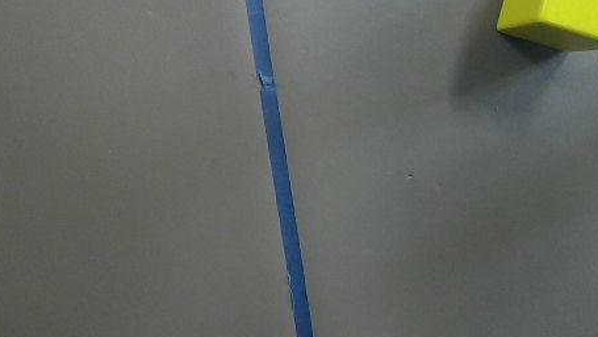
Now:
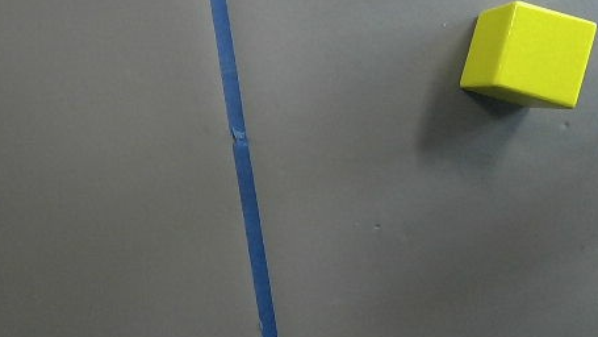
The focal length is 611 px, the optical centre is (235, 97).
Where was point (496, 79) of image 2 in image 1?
[540, 16]
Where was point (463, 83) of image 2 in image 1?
[500, 25]
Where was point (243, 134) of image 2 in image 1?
[271, 79]
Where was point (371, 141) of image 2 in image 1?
[404, 87]
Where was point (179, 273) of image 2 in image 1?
[204, 224]
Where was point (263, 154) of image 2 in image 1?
[291, 100]
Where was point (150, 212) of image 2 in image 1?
[173, 161]
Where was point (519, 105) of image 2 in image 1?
[557, 50]
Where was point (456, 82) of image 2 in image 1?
[493, 25]
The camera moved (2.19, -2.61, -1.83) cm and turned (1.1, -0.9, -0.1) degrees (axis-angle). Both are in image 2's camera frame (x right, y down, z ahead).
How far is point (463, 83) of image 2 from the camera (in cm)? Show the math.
Match in image 1: (500, 25)
Lens distortion: small
Without the rotation = (500, 25) rotated by (-1.1, 0.9, 0.1) degrees = (511, 37)
Parallax in x = 511 - 463 = 48 px
Pixels from centre = 511 - 235 = 276 px
Depth = (focal length · move right - pixels from centre · move ahead) / parallax = (611 · 2.19 - 276 · (-1.83)) / 48 = (1338.09 - (-505.08)) / 48 = 1843.17 / 48 = 38.4 cm
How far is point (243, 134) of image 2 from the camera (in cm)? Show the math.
Match in image 1: (271, 79)
Lens distortion: small
Without the rotation = (271, 79) rotated by (-1.1, 0.9, 0.1) degrees = (281, 91)
Parallax in y = 91 - 134 = -43 px
Pixels from centre = 91 - 97 = -6 px
Depth = (focal length · move down - pixels from centre · move ahead) / parallax = (611 · (-2.61) - (-6) · (-1.83)) / (-43) = (-1594.71 - 10.98) / (-43) = -1605.69 / (-43) = 37.3 cm
